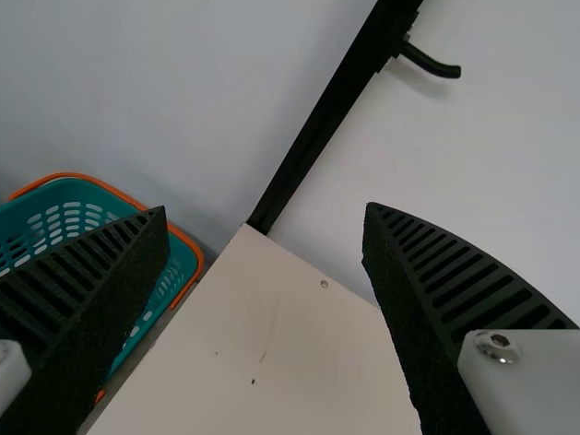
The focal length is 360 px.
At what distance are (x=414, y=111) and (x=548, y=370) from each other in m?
0.45

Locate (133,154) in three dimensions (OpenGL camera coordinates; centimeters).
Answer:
(-29.5, 11.9, -67.2)

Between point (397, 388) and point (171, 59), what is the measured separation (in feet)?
1.97

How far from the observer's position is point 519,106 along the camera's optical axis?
419 mm

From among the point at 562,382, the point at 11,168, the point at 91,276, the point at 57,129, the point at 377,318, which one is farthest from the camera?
the point at 11,168

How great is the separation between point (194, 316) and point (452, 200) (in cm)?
39.3

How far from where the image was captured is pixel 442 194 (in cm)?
51.7

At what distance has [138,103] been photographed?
1.973 ft

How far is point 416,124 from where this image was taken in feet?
1.55

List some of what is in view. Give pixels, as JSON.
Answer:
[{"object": "basket", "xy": [182, 272]}]

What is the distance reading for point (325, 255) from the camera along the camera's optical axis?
2.143 feet

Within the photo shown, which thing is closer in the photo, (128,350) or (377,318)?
(128,350)

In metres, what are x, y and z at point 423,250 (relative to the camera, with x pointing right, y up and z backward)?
(0.039, -0.009, -0.104)

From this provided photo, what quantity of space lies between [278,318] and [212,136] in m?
0.31

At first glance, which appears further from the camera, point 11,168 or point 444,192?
point 11,168

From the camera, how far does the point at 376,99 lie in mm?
470

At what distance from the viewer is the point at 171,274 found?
24.72 inches

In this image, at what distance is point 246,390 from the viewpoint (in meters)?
0.44
